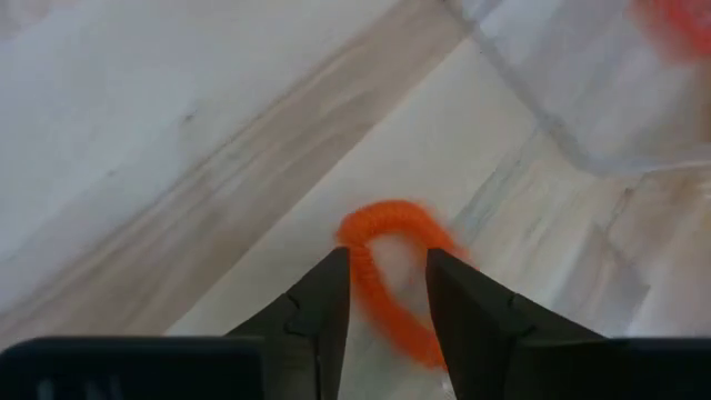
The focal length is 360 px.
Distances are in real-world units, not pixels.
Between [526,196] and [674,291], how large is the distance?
0.290 feet

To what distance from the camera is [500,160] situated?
0.457 ft

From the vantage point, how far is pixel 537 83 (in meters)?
0.149

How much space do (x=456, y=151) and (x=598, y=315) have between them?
0.090 metres

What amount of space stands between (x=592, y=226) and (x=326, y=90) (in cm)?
12.2

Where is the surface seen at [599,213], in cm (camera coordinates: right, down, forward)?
(10.2, 0.4, 15.1)

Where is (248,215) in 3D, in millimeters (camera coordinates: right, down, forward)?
(-34, 4, 111)

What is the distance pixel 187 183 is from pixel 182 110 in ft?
0.074

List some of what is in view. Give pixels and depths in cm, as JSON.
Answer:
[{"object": "orange-red keychain", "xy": [391, 272], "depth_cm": 12.2}]

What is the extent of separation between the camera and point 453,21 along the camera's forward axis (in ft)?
0.459

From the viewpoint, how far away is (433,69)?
135 millimetres

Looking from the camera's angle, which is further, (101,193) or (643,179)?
(643,179)

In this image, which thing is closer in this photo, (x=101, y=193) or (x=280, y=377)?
(x=280, y=377)

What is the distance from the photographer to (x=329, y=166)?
0.120 meters

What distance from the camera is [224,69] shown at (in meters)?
0.113

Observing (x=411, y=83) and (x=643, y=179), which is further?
(x=643, y=179)

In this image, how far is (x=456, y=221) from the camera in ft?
0.430

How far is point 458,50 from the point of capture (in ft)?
0.457
